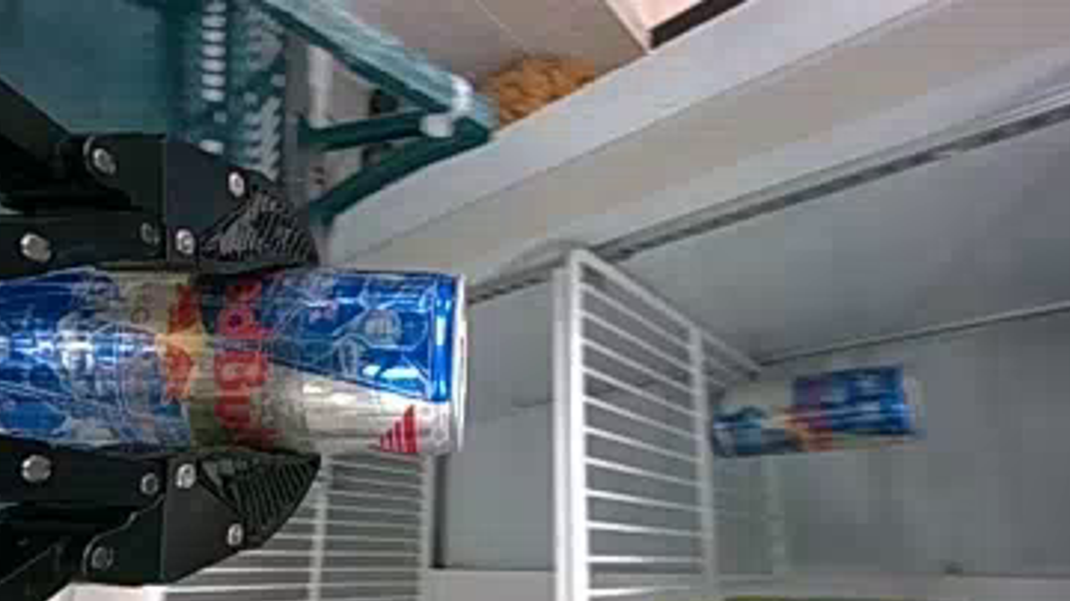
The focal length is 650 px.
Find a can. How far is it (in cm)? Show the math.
Position in the image: (851, 409)
Edges: (812, 376), (820, 450)
Apparent size = sqrt((820 - 812)^2 + (450 - 376)^2) = 74 px
Actual size ≈ 5.0 cm
Distance from the camera = focal length * actual size / apparent size = 650 * 5.0 / 74 = 43.9 cm
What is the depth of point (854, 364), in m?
0.573
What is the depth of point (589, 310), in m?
0.420
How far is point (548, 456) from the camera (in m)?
0.778
